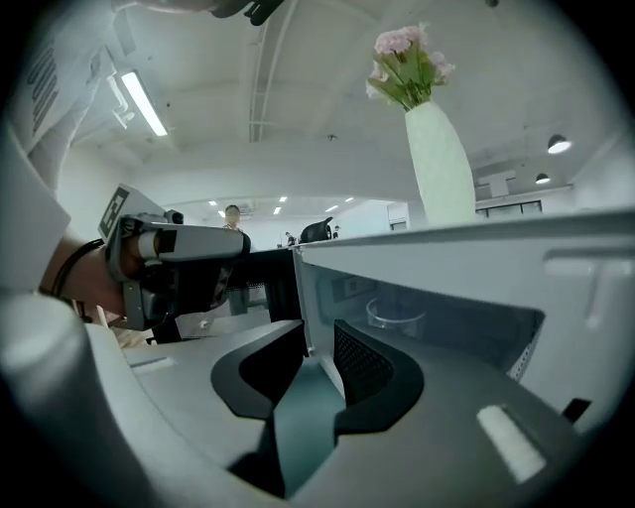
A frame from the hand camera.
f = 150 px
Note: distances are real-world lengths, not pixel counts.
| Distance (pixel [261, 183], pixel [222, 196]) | 2.8 feet |
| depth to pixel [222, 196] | 8.7 feet |
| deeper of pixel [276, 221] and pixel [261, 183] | pixel [276, 221] |
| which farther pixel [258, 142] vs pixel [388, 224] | pixel [388, 224] |
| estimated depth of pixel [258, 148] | 9.1 feet |
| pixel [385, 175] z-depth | 13.4 feet |
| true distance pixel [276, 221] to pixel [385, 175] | 14.4 feet |
